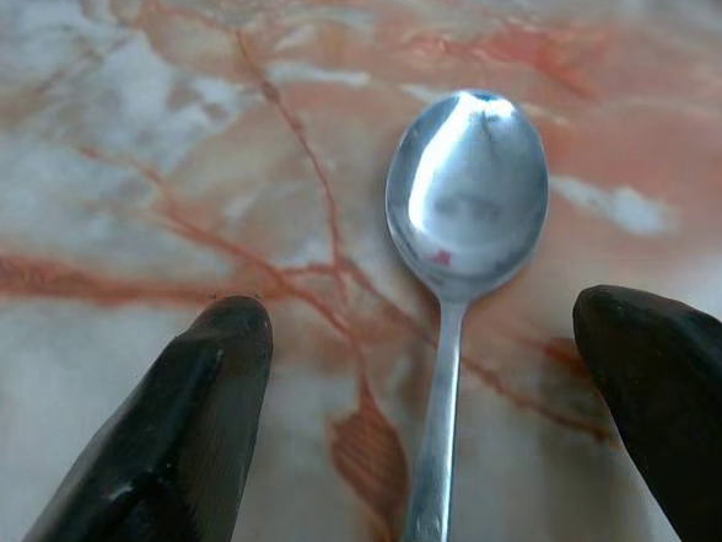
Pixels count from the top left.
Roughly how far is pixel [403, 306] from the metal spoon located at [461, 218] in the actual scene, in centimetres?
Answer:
2.5 centimetres.
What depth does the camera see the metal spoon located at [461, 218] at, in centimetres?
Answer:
11.7 centimetres.
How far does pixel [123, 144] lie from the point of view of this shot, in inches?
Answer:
5.8 inches.
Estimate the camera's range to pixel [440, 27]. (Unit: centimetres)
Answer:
18.4 centimetres.
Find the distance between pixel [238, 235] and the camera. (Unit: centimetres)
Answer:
12.5 centimetres.
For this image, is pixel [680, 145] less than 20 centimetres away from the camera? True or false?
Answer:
True.
